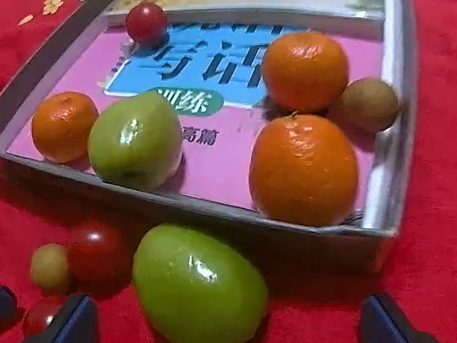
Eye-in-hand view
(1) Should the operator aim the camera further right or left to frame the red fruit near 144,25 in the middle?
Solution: left
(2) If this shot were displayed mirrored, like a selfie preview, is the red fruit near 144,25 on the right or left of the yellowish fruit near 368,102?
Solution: right
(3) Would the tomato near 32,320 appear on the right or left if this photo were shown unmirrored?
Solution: left
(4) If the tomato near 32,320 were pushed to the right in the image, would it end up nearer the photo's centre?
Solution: yes
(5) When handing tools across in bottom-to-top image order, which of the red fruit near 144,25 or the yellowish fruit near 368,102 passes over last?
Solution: the red fruit
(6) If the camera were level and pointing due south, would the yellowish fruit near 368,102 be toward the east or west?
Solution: west
